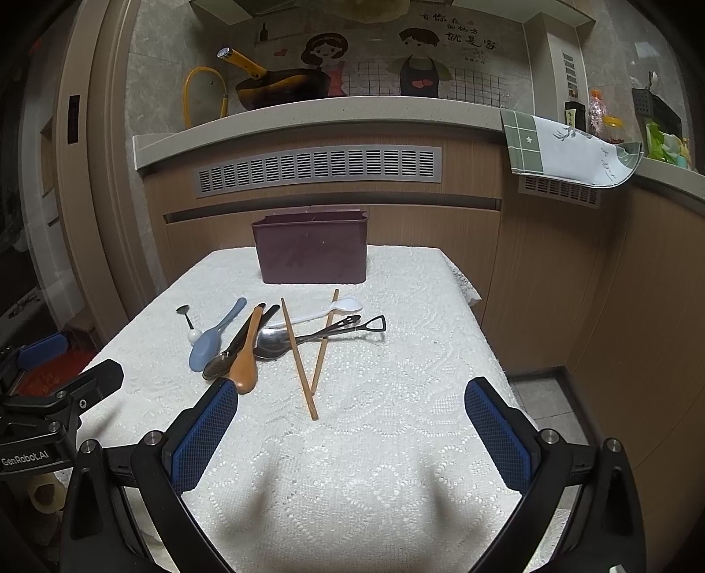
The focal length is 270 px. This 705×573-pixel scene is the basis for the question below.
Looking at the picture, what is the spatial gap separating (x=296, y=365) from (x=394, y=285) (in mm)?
215

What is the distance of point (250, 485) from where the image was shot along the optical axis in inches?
6.16

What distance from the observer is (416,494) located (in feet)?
0.49

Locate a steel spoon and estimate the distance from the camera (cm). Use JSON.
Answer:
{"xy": [275, 342], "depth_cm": 30.9}

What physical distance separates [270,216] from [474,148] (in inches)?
17.62

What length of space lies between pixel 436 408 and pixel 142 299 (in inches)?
30.88

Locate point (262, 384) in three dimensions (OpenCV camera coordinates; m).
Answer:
(-0.088, 0.085, 0.253)

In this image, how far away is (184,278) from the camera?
493 millimetres

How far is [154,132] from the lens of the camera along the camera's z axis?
54.0 centimetres

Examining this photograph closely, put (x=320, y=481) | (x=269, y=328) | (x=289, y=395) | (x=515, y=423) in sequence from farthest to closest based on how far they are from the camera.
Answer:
(x=269, y=328), (x=289, y=395), (x=320, y=481), (x=515, y=423)

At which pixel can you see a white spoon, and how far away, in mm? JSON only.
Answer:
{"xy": [326, 311], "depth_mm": 362}

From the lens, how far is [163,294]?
433 mm

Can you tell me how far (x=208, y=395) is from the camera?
9.0 centimetres

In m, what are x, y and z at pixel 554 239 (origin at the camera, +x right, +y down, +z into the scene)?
(0.520, -0.151, 0.541)

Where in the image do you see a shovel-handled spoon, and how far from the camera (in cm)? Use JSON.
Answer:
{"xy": [344, 327], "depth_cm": 33.4}

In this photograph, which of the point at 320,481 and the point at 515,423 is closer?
the point at 515,423

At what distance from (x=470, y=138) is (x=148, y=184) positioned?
840 mm

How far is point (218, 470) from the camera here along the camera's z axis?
0.16 metres

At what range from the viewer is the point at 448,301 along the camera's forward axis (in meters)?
0.38

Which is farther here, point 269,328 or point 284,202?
point 284,202
